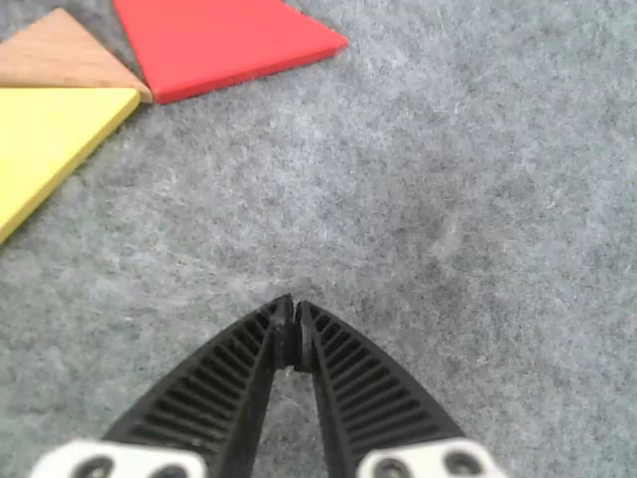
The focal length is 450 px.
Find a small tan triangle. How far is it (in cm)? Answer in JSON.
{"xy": [54, 52], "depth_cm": 12.4}
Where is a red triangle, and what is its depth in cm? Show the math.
Pixel: (195, 47)
Endpoints: (134, 51), (336, 51)
Size in the image = 336 - 134 = 202 px
Physical size: about 6.6 cm
Distance from the camera = focal length * physical size / size in the image = 450 * 6.6 / 202 = 14.7 cm
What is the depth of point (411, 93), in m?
0.17
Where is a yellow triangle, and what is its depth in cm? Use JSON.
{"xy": [52, 126], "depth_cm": 12.3}
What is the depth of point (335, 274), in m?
0.15
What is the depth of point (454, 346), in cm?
16.1
